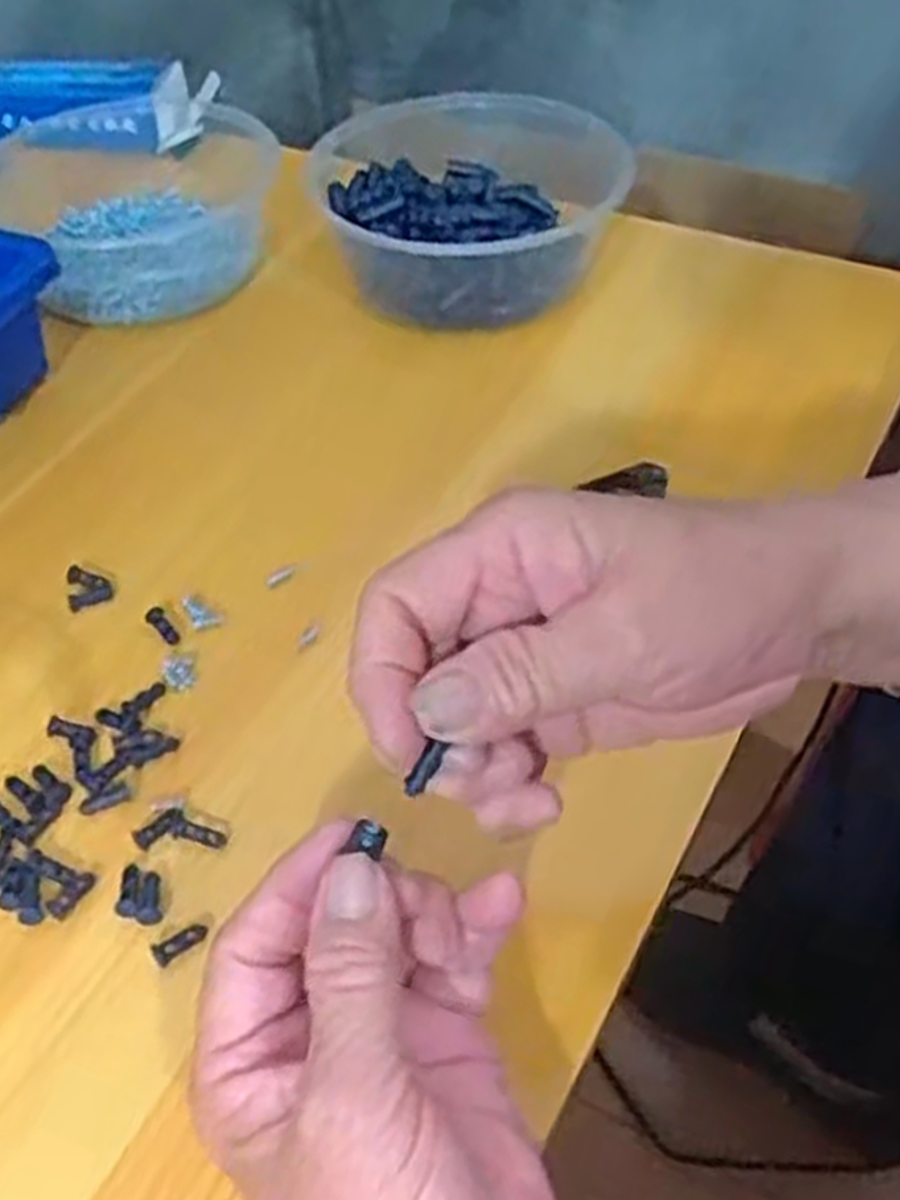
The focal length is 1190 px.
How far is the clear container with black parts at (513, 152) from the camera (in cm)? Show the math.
Edges: (306, 173), (636, 173)
True size ≈ 15.0 cm
Apparent size = 636 - 306 = 330 px
Depth = focal length · true size / apparent size = 1190 · 15.0 / 330 = 54.1 cm
